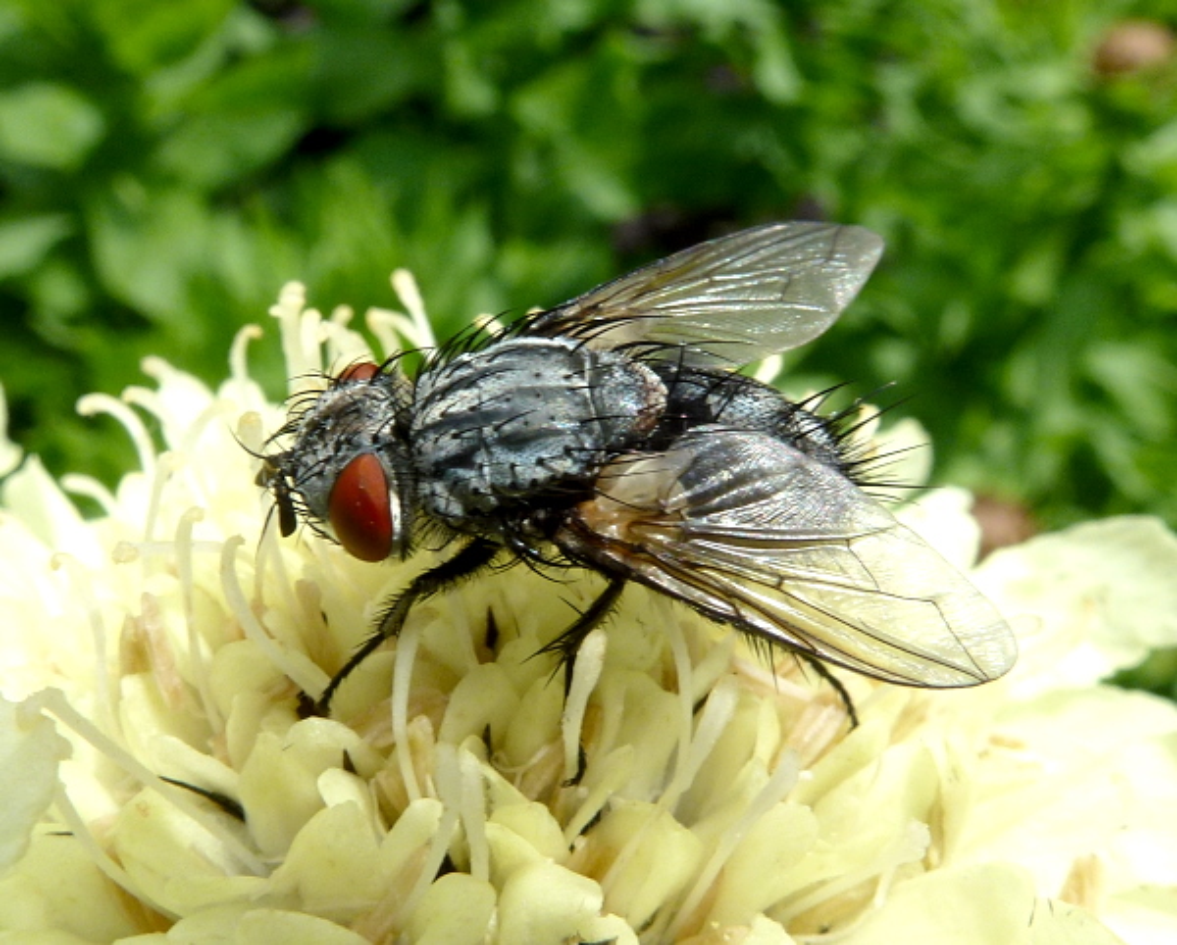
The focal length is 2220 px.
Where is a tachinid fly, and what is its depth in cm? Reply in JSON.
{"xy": [648, 463], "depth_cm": 3.5}
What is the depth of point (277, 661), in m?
0.036
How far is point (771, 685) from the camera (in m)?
0.038
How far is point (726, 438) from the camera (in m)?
0.035
